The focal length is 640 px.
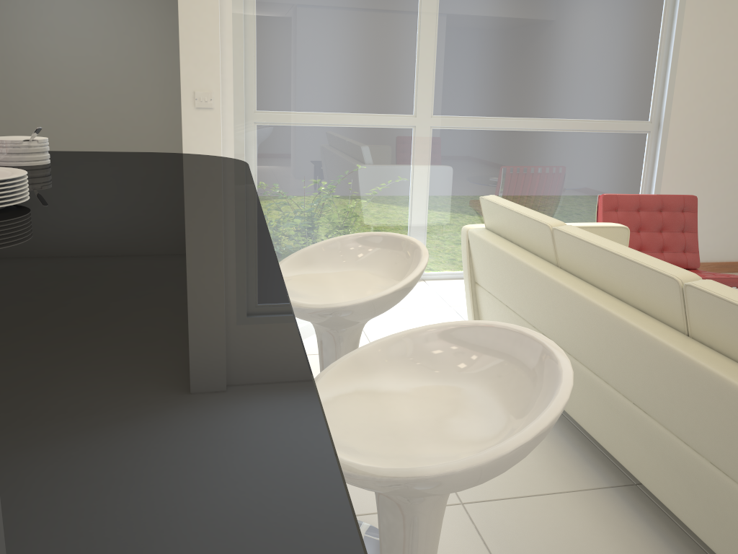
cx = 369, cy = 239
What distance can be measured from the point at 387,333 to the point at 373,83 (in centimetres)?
186

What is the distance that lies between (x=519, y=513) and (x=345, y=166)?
2976 millimetres

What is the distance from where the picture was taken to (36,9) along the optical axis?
7.59 metres

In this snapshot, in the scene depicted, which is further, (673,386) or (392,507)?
(673,386)

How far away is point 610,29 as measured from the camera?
492 cm

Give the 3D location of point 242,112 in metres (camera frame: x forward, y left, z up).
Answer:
(4.40, 0.87, 0.87)

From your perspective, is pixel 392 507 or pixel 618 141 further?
pixel 618 141

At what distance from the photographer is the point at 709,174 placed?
209 inches

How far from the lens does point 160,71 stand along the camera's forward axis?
26.4 ft

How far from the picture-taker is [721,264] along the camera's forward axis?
553 cm

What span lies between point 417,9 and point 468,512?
3.49 metres

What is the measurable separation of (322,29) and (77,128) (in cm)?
484

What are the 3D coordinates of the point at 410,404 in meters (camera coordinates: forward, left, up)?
(1.11, -0.07, -0.29)

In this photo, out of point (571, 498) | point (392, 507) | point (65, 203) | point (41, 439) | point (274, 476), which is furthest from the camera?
point (571, 498)

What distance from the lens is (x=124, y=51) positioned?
7.90 metres

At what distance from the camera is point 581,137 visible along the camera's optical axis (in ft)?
16.6

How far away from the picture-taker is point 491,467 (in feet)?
2.76

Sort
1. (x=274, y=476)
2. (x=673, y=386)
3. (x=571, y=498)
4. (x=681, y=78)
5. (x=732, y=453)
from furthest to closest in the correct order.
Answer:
(x=681, y=78)
(x=571, y=498)
(x=673, y=386)
(x=732, y=453)
(x=274, y=476)

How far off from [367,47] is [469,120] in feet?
3.10

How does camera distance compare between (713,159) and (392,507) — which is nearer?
(392,507)

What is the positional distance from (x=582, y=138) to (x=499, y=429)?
176 inches

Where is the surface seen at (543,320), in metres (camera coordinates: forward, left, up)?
(2.66, -0.73, -0.34)

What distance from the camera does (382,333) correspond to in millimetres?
3877
